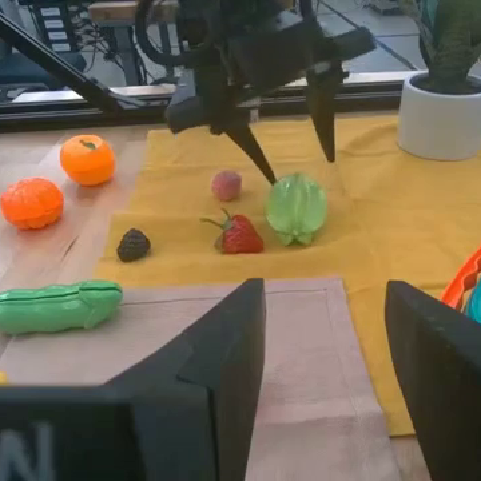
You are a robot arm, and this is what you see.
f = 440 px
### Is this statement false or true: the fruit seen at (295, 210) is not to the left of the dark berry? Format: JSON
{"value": "true"}

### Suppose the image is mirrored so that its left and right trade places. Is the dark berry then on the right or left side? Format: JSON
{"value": "right"}

